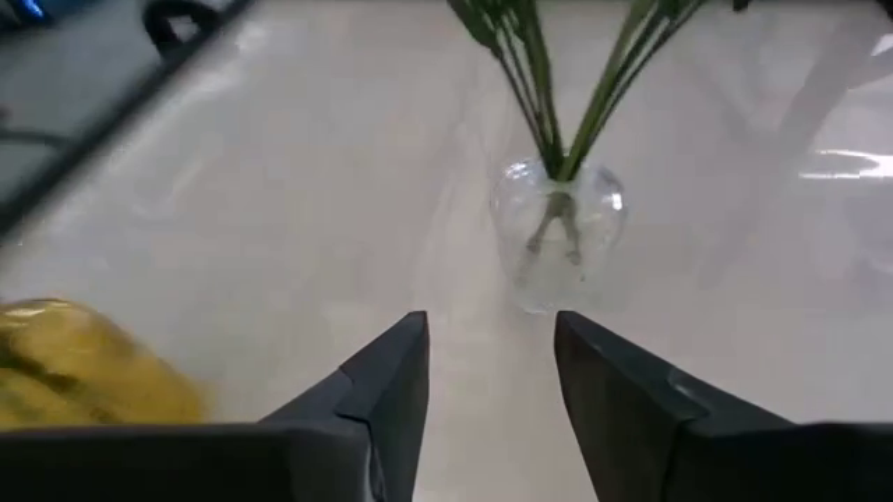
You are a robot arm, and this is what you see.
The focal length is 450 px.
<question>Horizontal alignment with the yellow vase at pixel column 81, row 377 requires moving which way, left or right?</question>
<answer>left</answer>
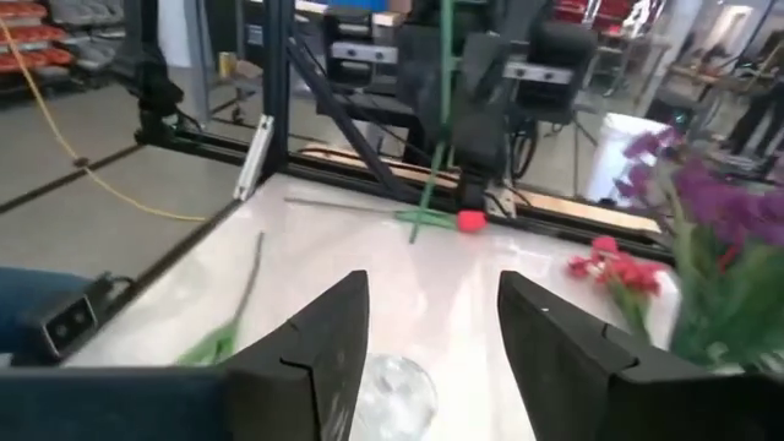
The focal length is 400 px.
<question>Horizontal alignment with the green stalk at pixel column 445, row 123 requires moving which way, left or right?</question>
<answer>right</answer>
